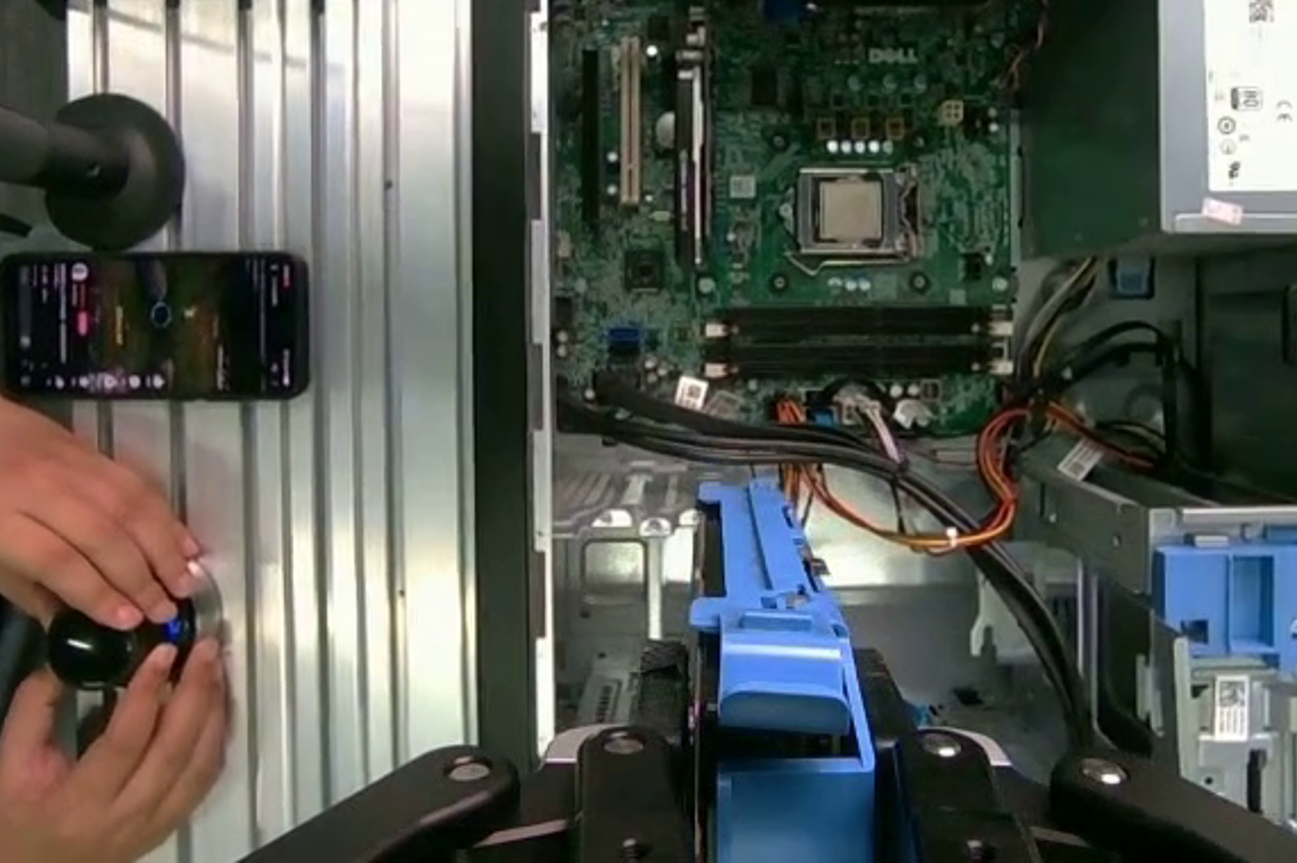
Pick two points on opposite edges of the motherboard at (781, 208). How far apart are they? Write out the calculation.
True size ≈ 20.1 cm
Edge pixels: (775, 388), (788, 11)
Size in pixels = √((788 − 775)² + (388 − 11)²) = 377 px
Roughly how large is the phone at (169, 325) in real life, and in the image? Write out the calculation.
True size ≈ 16.4 cm
Edge pixels: (3, 325), (307, 325)
Size in pixels = 307 − 3 = 304 px
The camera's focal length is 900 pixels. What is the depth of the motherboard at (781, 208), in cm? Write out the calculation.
Distance = focal length × true size / size in pixels = 900 × 20.1 / 377 = 48.0 cm
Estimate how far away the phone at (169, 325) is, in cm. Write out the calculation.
Distance = focal length × true size / size in pixels = 900 × 16.4 / 304 = 48.6 cm
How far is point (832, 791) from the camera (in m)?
0.12
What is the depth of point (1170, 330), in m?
0.49
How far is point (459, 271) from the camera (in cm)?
49.2
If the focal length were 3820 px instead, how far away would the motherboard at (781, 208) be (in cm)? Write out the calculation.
Distance = focal length × true size / size in pixels = 3820 × 20.1 / 377 = 203.7 cm
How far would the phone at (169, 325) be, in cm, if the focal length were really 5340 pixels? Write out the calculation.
Distance = focal length × true size / size in pixels = 5340 × 16.4 / 304 = 288.1 cm
